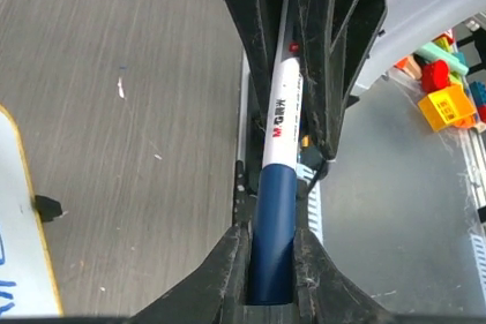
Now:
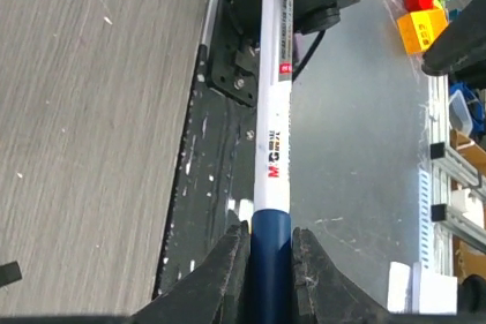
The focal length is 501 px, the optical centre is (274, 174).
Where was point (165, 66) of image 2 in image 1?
[209, 183]
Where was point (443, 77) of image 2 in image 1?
[478, 144]
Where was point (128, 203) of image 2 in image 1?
hidden
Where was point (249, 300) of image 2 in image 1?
moved
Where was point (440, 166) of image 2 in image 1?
out of view
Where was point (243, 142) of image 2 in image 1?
hidden
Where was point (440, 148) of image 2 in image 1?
out of view
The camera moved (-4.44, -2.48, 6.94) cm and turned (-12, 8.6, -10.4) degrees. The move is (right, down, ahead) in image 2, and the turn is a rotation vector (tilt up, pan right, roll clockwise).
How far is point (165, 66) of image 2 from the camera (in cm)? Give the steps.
Same point in image 1: (209, 183)
Lens distortion: small
Corrected for the turn = (209, 183) rotated by (12, -8.6, 10.4) degrees = (138, 56)
Parallax in x = 138 - 165 = -27 px
Pixels from centre = 138 - 274 = -136 px
Depth = (focal length * move right - pixels from centre * move ahead) / parallax = (501 * (-4.44) - (-136) * 6.94) / (-27) = (-2224.44 - (-943.84)) / (-27) = -1280.6 / (-27) = 47.4 cm
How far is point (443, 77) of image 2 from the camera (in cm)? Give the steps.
Same point in image 1: (478, 144)
Lens distortion: small
Corrected for the turn = (478, 144) rotated by (12, -8.6, 10.4) degrees = (411, 71)
Parallax in x = 411 - 443 = -32 px
Pixels from centre = 411 - 274 = 137 px
Depth = (focal length * move right - pixels from centre * move ahead) / parallax = (501 * (-4.44) - 137 * 6.94) / (-32) = (-2224.44 - 950.78) / (-32) = -3175.22 / (-32) = 99.2 cm
